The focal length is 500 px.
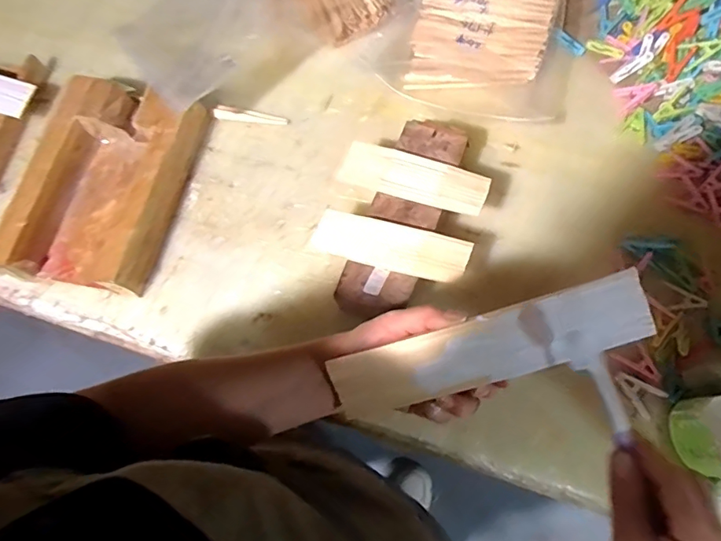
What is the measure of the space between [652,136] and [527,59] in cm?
19.6

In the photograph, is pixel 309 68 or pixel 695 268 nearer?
pixel 695 268

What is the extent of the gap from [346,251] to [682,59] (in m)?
0.52

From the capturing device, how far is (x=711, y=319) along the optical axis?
538 millimetres

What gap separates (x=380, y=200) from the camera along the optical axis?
1.950 feet

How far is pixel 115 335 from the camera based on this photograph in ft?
2.14

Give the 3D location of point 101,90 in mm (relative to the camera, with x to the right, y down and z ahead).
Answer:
(-341, -239, 699)

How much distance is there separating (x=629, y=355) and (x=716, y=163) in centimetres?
27.7

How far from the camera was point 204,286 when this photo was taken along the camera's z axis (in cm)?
64.7

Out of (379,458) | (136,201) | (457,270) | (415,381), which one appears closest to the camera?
(415,381)

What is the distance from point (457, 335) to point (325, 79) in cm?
49.7

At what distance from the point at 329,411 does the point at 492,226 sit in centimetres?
33.7

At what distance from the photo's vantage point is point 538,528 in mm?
1203

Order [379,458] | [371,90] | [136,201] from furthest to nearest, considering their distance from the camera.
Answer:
[379,458] → [371,90] → [136,201]

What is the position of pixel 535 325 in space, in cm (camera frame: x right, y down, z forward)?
(12.9, 4.0, 35.7)

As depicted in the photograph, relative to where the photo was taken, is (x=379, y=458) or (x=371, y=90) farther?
(x=379, y=458)

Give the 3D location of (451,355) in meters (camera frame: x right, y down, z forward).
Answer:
(0.069, 0.064, 0.372)

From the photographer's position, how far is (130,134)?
0.72 m

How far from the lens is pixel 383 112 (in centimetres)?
70.3

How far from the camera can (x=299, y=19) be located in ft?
2.42

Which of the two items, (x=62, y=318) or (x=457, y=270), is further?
(x=62, y=318)

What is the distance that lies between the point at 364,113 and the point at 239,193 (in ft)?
0.68

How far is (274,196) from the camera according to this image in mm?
677
